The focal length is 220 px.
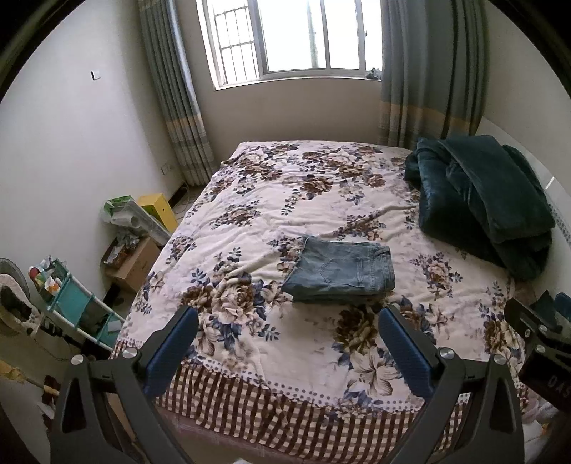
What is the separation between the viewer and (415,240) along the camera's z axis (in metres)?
0.82

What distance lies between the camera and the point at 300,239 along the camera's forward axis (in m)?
0.87

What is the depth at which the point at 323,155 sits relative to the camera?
4.415 feet

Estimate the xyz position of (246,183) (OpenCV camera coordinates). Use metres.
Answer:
(-0.233, -0.339, 1.214)

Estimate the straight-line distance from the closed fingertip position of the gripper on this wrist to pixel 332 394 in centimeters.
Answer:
53.7

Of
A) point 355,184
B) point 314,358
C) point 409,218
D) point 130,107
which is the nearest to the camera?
point 314,358

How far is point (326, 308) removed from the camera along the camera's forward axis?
26.39 inches

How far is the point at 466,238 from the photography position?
27.97 inches

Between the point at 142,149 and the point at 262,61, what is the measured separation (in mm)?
1287

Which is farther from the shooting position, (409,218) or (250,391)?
(409,218)

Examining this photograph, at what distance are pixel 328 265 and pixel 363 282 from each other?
12.5cm

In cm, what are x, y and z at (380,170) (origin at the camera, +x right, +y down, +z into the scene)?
(55.7, -42.6, 117.2)

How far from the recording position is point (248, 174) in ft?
4.19

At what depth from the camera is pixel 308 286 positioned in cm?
60.1

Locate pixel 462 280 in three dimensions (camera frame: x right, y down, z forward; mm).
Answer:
(707, 153, 660)

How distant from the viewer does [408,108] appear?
1.24 metres

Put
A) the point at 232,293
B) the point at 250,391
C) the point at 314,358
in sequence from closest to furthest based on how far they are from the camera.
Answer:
the point at 250,391
the point at 314,358
the point at 232,293

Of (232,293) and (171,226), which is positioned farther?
(171,226)

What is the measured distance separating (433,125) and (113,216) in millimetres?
2544

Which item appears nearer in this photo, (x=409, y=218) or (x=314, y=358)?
(x=314, y=358)

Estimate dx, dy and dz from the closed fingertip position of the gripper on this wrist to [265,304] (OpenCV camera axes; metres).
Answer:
(-0.070, 0.170, 0.571)

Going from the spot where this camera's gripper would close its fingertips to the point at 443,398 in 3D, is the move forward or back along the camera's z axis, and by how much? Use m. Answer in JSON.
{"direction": "back", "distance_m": 0.081}

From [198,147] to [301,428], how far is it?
85.93 inches

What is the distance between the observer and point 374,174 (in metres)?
1.15

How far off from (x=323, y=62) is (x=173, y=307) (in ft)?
6.36

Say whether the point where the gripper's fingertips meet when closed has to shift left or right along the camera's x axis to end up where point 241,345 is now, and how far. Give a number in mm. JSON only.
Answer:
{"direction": "left", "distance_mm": 137}

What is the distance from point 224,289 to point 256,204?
18.81 inches
